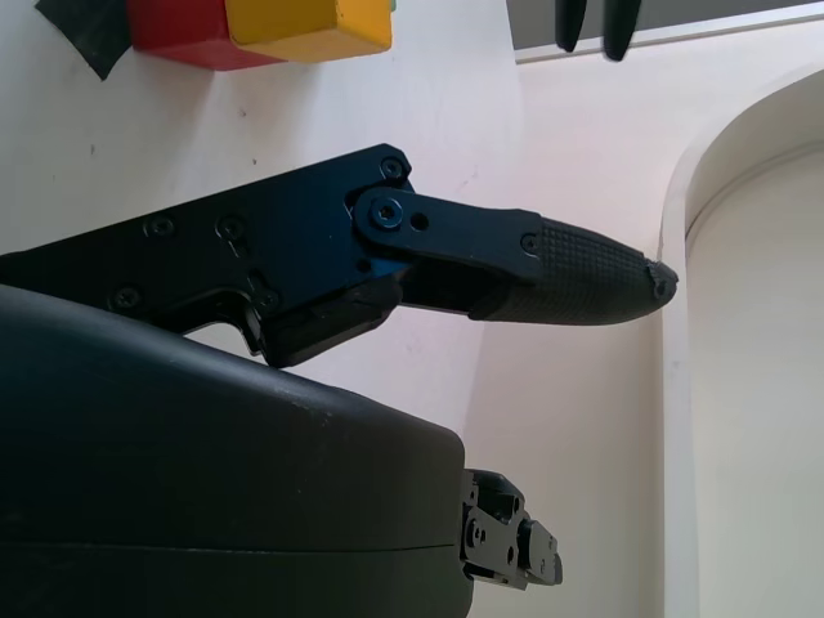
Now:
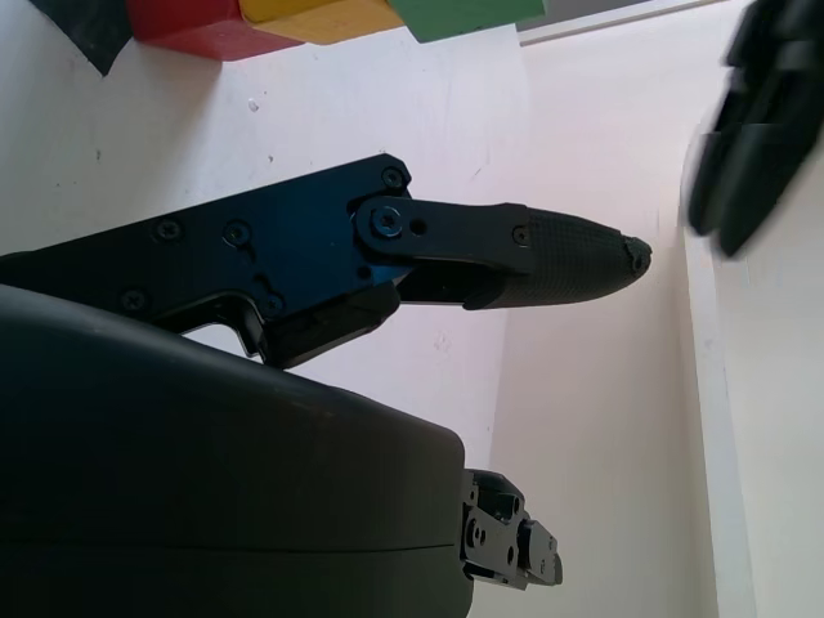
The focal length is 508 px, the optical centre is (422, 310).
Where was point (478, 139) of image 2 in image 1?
[465, 154]
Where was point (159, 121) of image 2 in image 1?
[151, 123]
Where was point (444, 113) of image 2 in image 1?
[433, 128]
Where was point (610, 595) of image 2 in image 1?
[568, 602]
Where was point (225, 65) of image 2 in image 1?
[218, 74]
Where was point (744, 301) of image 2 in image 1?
[716, 326]
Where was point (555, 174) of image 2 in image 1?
[542, 192]
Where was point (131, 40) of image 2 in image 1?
[130, 49]
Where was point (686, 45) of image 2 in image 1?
[676, 76]
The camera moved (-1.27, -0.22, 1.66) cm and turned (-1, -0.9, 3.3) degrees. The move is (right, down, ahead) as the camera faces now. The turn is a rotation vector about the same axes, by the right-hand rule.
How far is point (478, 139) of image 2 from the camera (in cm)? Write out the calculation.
Same point in image 1: (465, 154)
Lens distortion: small
With the camera's turn undone = (465, 154) rotated by (1, 0.9, -3.3) degrees = (464, 142)
Disparity in x = 464 - 478 = -14 px
Pixels from centre = 464 - 422 = 42 px
Depth = (focal length * move right - pixels from centre * move ahead) / disparity = (508 * (-1.27) - 42 * 1.66) / (-14) = (-645.16 - 69.72) / (-14) = -714.88 / (-14) = 51.1 cm
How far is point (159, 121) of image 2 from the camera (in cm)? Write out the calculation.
Same point in image 1: (151, 123)
Lens distortion: small
With the camera's turn undone = (151, 123) rotated by (1, 0.9, -3.3) degrees = (149, 130)
Disparity in x = 149 - 159 = -10 px
Pixels from centre = 149 - 422 = -273 px
Depth = (focal length * move right - pixels from centre * move ahead) / disparity = (508 * (-1.27) - (-273) * 1.66) / (-10) = (-645.16 - (-453.18)) / (-10) = -191.98 / (-10) = 19.2 cm
